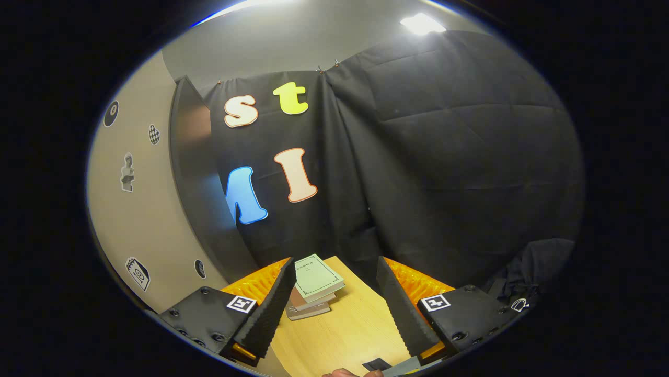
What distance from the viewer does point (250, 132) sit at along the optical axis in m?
0.730

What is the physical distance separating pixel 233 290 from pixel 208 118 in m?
0.660

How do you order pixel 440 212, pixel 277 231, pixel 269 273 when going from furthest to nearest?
pixel 277 231 > pixel 440 212 > pixel 269 273

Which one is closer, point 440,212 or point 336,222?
point 440,212

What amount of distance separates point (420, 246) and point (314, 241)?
1.826 feet

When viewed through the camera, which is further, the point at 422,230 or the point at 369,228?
the point at 369,228

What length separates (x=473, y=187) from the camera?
18.26 inches

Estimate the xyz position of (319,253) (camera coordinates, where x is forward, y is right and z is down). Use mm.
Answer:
(898, -93, 395)

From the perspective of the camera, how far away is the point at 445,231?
569 mm

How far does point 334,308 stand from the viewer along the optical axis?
46.0cm

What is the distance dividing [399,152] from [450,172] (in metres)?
0.240

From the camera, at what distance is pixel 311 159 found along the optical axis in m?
0.877

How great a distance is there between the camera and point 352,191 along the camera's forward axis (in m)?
0.872

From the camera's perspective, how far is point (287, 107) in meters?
0.827

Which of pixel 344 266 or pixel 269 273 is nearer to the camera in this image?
pixel 269 273

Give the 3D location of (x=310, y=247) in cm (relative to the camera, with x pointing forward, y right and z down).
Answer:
(87.0, -14.2, 34.9)

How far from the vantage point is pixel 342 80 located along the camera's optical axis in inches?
31.39

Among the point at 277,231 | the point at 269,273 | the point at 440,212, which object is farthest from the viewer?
the point at 277,231

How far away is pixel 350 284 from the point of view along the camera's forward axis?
577 millimetres

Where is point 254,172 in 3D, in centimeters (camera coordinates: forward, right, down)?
(74.3, -39.7, -11.1)

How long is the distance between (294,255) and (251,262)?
0.327 metres

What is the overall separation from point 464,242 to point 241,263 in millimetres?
837

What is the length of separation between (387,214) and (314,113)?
0.762 meters
